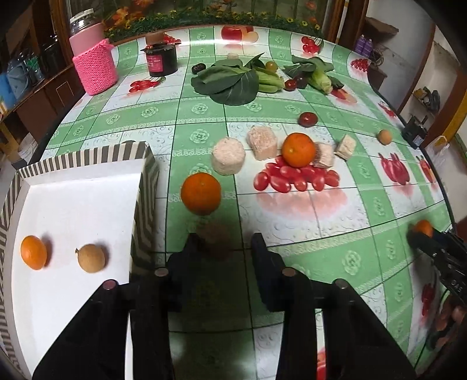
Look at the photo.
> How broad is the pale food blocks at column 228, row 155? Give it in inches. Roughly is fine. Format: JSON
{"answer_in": 1}
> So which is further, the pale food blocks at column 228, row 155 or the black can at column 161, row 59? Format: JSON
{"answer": "black can"}
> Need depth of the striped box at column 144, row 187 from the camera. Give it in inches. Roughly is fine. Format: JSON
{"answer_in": 5}
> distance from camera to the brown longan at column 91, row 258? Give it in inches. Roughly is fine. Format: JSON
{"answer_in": 4}
